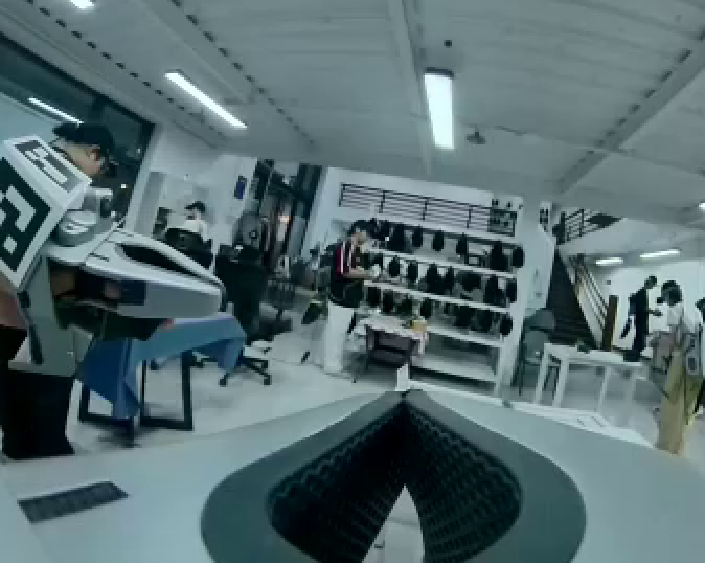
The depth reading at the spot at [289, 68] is 2.71 m.
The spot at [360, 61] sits 2.36 m from the camera.
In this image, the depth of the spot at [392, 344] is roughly 3.63 m.
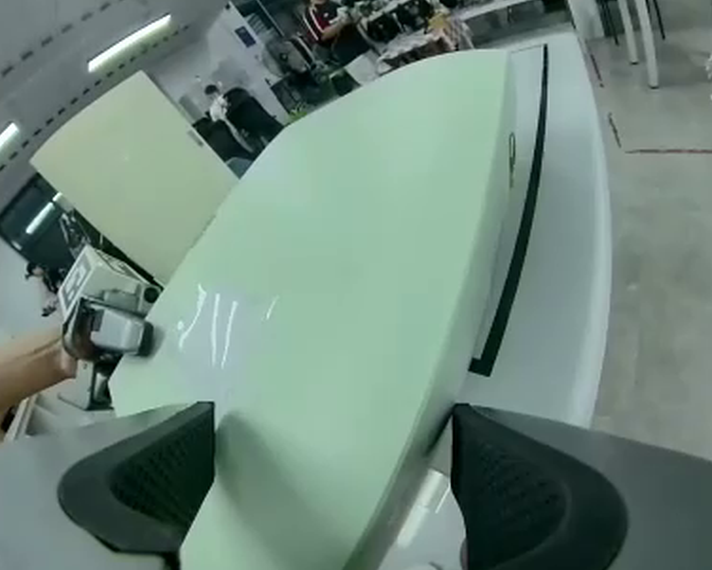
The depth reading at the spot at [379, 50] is 2.58 m.
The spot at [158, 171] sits 0.41 m from the camera.
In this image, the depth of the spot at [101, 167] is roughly 0.34 m.
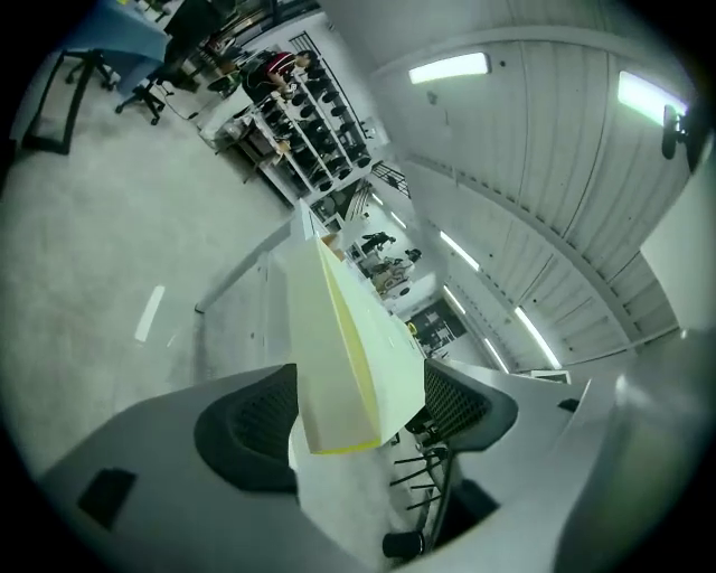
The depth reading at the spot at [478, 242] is 3.03 m.
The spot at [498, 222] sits 2.18 m from the camera.
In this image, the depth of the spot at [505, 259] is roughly 2.47 m.
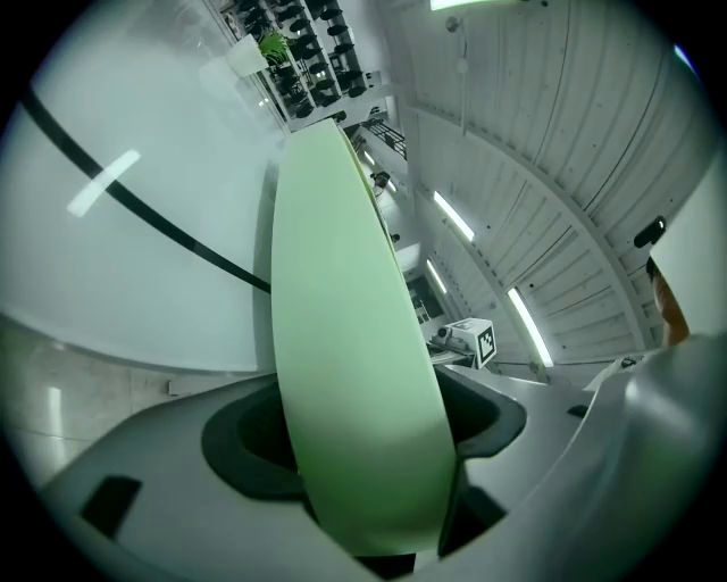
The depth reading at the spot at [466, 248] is 3.19 m.
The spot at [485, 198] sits 2.22 m from the camera.
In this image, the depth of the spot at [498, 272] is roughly 2.69 m.
